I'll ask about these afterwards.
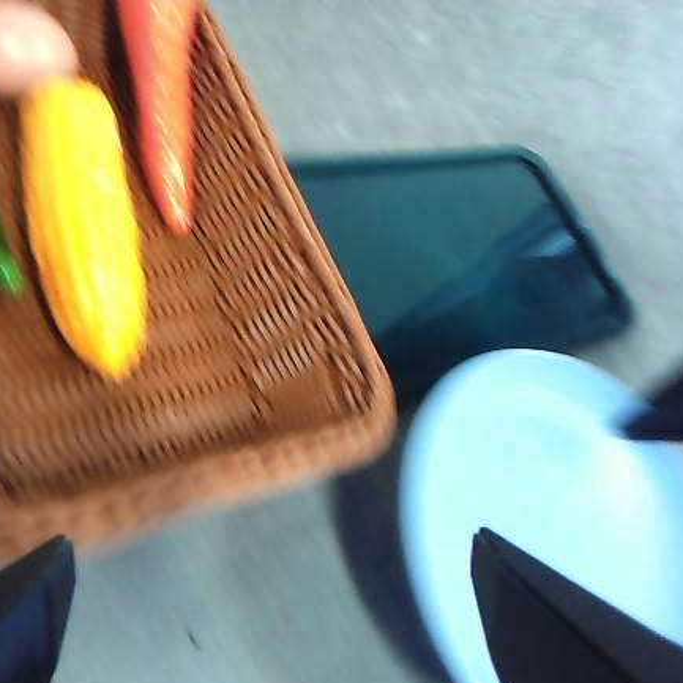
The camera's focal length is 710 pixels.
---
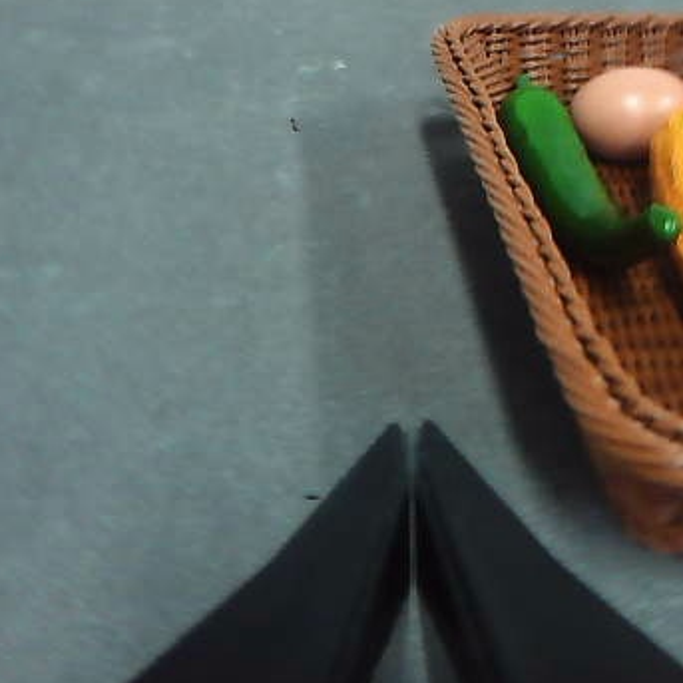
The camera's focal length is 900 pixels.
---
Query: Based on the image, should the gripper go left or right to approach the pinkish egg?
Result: right
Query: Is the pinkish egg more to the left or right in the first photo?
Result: left
